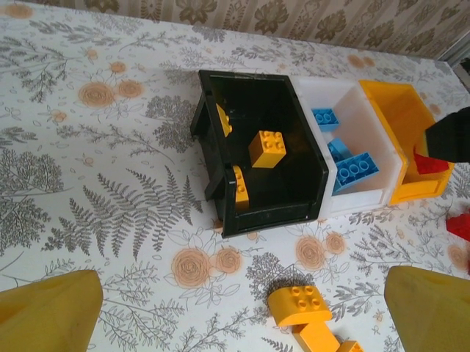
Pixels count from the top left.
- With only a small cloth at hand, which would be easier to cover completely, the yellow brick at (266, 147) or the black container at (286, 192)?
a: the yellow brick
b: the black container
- a
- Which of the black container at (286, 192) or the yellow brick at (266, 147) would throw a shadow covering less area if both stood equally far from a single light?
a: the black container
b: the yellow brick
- b
